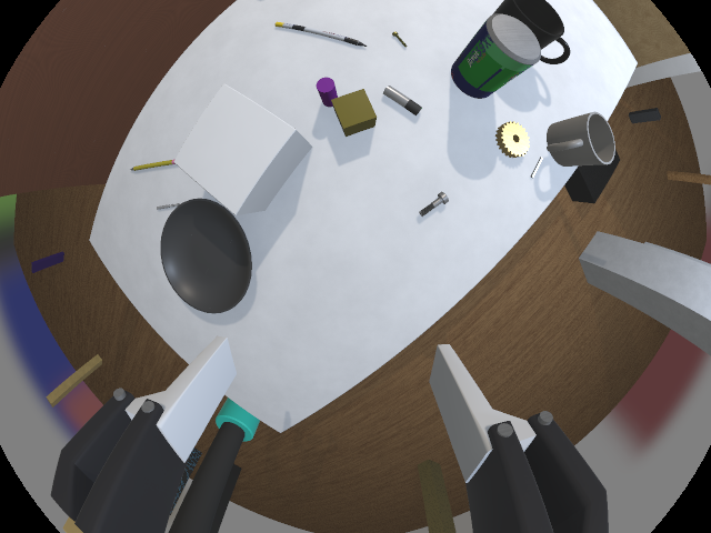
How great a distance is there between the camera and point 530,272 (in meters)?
1.201

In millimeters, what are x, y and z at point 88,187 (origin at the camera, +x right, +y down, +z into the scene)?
(-2159, -642, 1075)

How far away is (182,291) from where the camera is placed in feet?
1.014

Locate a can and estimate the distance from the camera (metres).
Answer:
[494,56], 0.151 metres

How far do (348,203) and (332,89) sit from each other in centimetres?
13.9

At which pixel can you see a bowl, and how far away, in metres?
(206, 255), 0.314 metres

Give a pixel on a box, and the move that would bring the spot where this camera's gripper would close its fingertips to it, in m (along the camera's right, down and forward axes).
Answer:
[241, 152], offset (-0.099, -0.150, 0.109)

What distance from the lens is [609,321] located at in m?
1.301

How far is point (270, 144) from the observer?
0.202 meters

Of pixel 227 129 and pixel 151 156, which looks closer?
pixel 227 129

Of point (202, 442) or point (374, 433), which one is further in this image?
point (202, 442)

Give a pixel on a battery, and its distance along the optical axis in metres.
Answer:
(402, 100), 0.248 metres

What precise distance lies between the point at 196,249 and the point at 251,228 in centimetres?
10.0

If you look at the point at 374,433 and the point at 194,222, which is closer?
the point at 194,222

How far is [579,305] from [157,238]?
2189 millimetres

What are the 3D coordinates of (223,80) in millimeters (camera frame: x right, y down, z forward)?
(-188, -266, 248)

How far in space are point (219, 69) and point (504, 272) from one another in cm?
144.6

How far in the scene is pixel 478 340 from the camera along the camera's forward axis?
132.1 cm

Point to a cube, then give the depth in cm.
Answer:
[354, 112], 23.2 cm

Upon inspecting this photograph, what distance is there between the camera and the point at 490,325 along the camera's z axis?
1.294 m

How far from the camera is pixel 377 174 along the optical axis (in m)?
0.287

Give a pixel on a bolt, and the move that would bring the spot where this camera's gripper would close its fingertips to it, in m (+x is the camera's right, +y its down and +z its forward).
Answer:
(434, 203), offset (0.107, -0.117, 0.189)

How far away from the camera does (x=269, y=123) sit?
196mm
